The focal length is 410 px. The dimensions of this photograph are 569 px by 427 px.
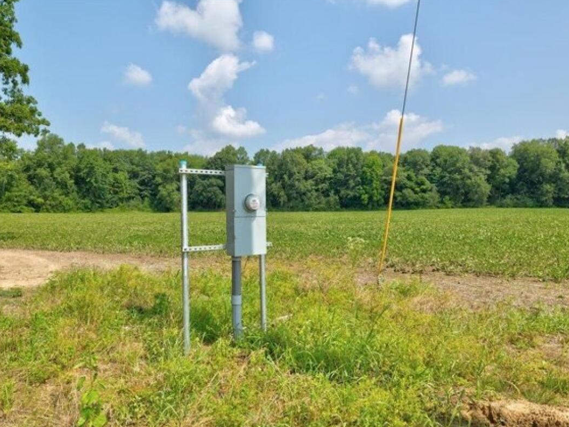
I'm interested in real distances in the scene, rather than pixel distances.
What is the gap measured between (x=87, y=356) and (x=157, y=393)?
102 centimetres

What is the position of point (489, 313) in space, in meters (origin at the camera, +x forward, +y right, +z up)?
(5.00, 2.48, -1.20)

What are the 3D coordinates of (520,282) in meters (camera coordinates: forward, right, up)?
(7.39, 4.22, -1.23)

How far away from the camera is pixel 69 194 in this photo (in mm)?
68637

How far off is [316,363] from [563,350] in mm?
2498

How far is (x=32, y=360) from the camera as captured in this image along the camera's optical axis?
10.7 feet

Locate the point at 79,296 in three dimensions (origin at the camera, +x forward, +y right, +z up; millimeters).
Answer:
(4650, -2326, -937)

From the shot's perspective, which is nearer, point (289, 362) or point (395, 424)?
point (395, 424)

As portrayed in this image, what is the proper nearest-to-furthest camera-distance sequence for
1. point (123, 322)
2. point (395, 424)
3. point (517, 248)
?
point (395, 424), point (123, 322), point (517, 248)

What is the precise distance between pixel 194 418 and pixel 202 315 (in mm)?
1915

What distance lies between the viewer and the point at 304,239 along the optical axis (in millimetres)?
15490

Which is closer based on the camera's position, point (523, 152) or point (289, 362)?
point (289, 362)

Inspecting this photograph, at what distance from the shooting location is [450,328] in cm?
419

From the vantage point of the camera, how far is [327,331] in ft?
12.5

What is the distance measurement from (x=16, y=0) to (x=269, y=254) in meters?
11.0

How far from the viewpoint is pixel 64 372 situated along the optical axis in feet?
10.2

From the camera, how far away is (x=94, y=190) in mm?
70541

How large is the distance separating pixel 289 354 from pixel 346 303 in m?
1.84

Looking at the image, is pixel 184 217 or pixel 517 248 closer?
pixel 184 217

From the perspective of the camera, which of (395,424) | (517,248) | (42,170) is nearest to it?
(395,424)

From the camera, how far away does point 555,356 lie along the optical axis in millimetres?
3777

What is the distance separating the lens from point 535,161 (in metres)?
75.8

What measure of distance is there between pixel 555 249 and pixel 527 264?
2.85m
